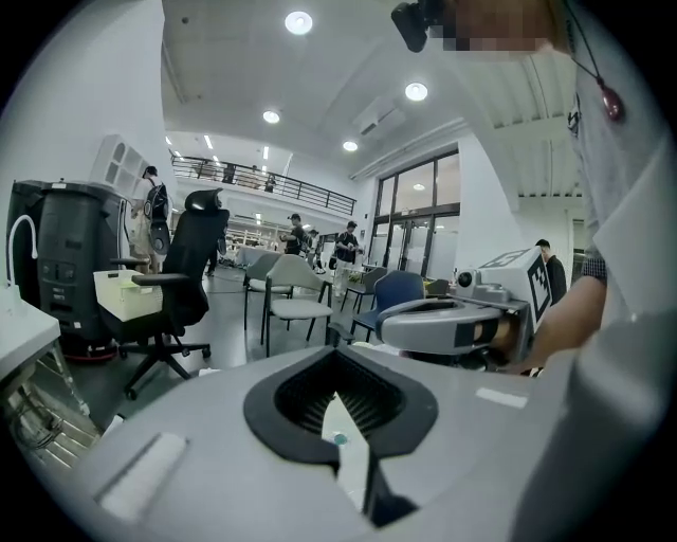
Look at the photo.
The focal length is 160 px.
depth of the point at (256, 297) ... 236.3 centimeters
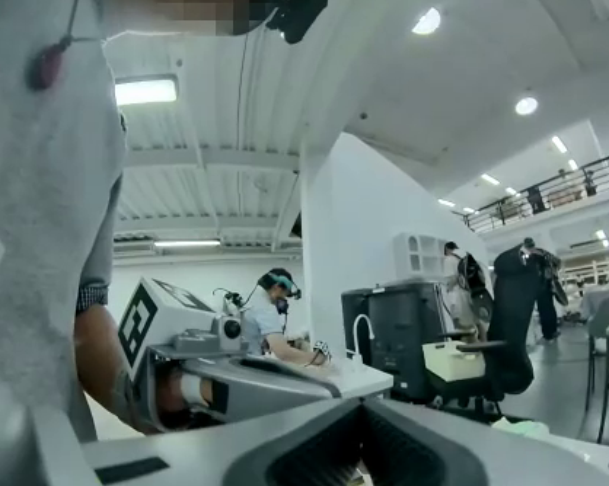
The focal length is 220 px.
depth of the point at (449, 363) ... 76.3 centimeters
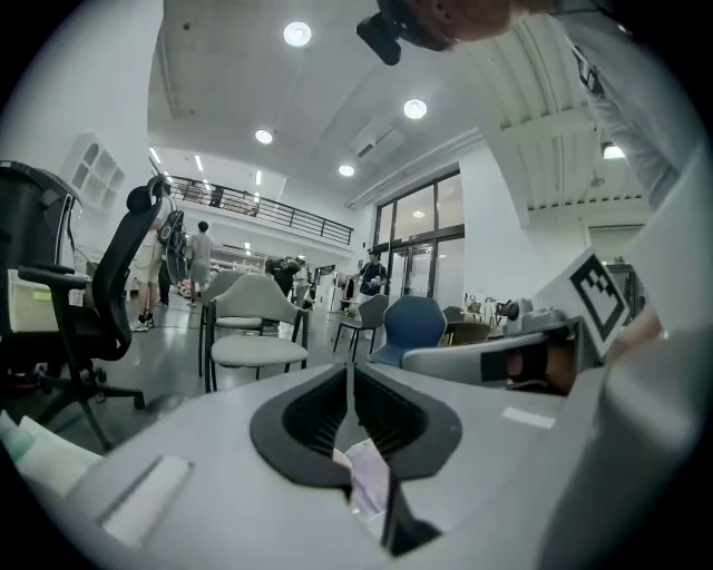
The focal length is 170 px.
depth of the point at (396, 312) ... 106.4 centimeters
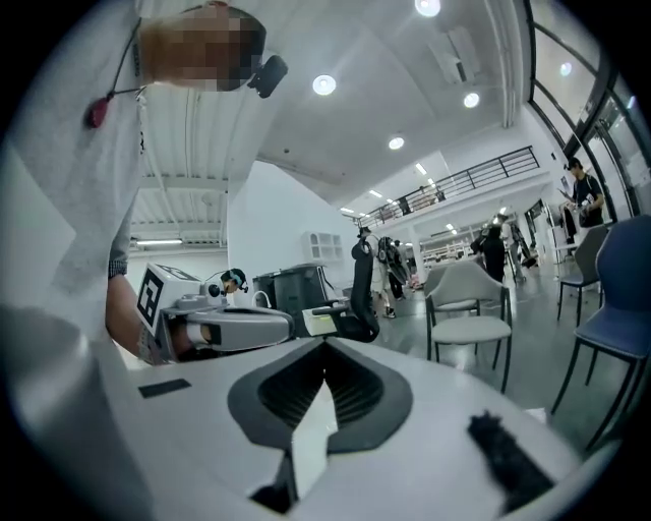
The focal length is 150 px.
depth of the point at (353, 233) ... 431.1 centimeters
